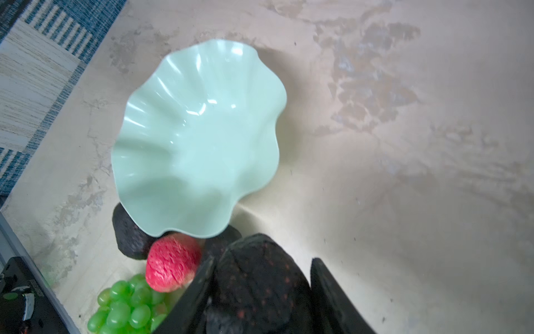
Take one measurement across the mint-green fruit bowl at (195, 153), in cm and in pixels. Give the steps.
Actual size ~ 21.8 cm
Edges: (128, 213), (266, 66)
Apparent size = sqrt((266 - 128)**2 + (213 - 66)**2) = 202 px
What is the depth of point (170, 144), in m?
0.287
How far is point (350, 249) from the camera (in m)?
0.193
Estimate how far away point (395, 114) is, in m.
0.214
